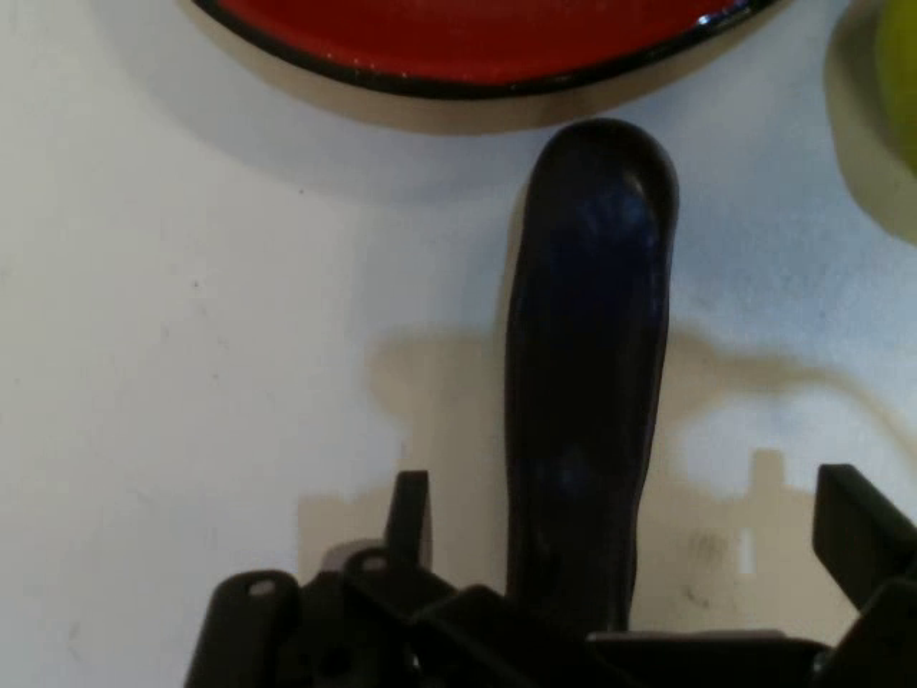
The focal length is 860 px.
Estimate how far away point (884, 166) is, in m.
0.22
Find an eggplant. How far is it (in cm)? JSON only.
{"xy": [588, 387], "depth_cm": 21.4}
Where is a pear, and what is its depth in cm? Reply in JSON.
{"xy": [891, 85], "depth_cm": 19.8}
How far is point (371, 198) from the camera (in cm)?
25.3
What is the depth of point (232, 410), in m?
0.26
